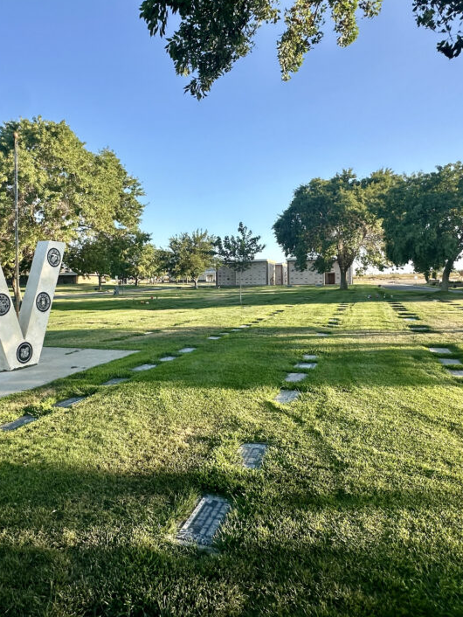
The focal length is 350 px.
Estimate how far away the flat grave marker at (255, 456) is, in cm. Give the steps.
Edges: (239, 447), (267, 447)
Real span parallel to the image plane ≈ 22.2 cm
Span in the image = 267 - 239 = 28 px
Depth = focal length * real span / span in the image = 350 * 22.2 / 28 = 277.5 cm
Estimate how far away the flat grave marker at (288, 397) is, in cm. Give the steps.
Edges: (275, 396), (298, 397)
Real span parallel to the image plane ≈ 27.6 cm
Span in the image = sqrt((298 - 275)^2 + (397 - 396)^2) = 23 px
Depth = focal length * real span / span in the image = 350 * 27.6 / 23 = 420.0 cm
